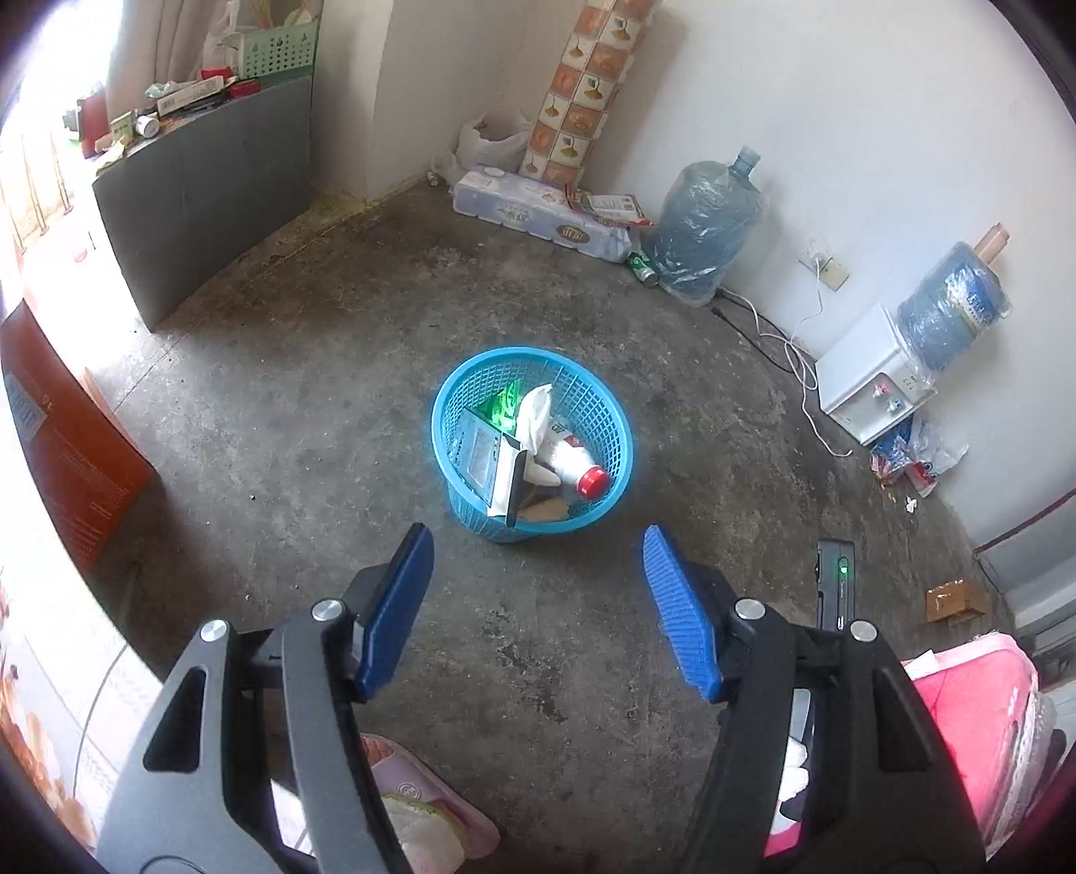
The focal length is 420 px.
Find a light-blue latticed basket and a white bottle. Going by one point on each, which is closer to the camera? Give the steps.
Light-blue latticed basket: at (584, 402), depth ≈ 58.5 cm
White bottle: at (562, 450), depth ≈ 51.5 cm
Depths: 51.5 < 58.5
Answer: white bottle
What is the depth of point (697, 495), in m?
0.793
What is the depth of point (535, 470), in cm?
49.4
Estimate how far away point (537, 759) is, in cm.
46.8
